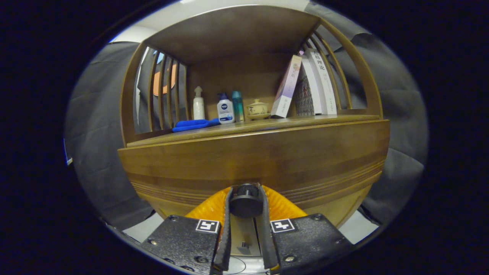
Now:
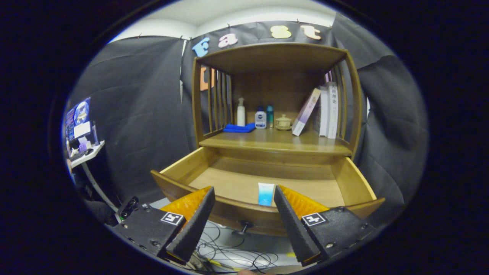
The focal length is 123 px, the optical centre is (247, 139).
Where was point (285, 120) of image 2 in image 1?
[260, 104]
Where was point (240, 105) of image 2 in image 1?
[197, 96]
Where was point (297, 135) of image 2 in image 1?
[282, 116]
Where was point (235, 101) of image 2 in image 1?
[191, 96]
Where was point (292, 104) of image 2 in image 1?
[266, 87]
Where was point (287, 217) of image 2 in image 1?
on the gripper
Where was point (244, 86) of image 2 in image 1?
[201, 74]
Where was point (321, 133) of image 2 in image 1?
[315, 110]
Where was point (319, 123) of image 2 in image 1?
[309, 99]
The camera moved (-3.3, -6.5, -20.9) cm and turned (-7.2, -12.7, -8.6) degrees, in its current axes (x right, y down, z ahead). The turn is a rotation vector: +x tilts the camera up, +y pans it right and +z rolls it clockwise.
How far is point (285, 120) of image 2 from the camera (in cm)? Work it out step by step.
Same point in image 1: (260, 104)
Lens distortion: too large to triangulate
Estimated depth ≈ 57.6 cm
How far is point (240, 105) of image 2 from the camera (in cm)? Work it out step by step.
Same point in image 1: (197, 96)
Lens distortion: too large to triangulate
Estimated depth ≈ 67.1 cm
